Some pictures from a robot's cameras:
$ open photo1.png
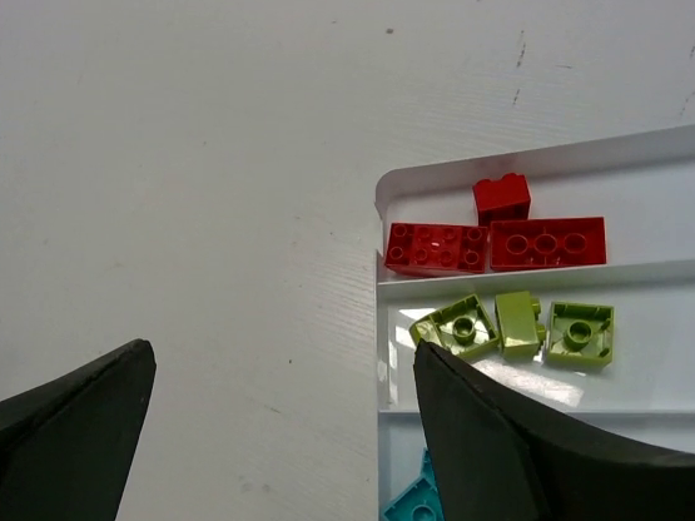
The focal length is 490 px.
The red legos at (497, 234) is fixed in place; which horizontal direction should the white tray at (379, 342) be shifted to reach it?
right
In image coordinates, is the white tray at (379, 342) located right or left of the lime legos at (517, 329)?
left
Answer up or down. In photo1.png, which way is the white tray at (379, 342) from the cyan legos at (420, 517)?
up
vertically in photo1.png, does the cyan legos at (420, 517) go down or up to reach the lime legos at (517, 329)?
up
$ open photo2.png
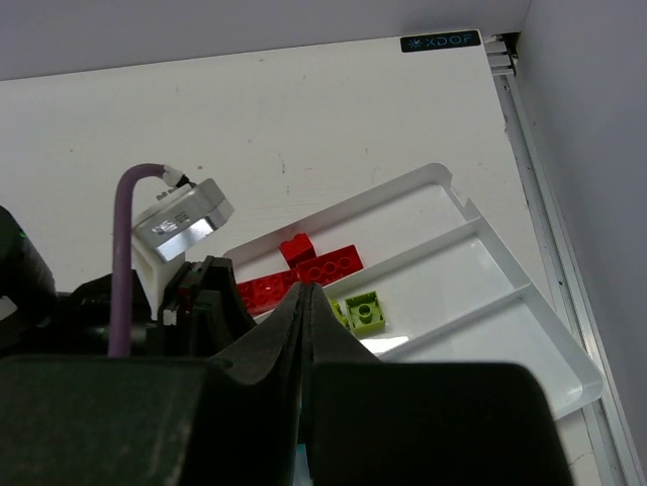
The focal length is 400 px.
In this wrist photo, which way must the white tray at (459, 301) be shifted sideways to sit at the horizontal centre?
left
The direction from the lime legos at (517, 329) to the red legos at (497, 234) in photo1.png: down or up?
up
